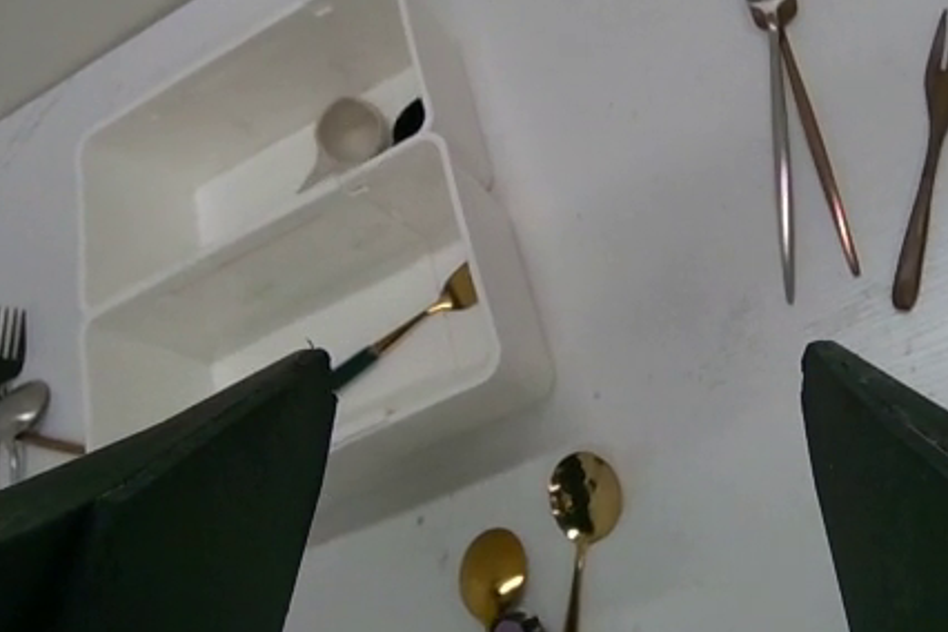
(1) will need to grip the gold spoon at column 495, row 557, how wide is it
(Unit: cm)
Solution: 4.4 cm
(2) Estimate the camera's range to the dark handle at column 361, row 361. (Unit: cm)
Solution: 54.3 cm
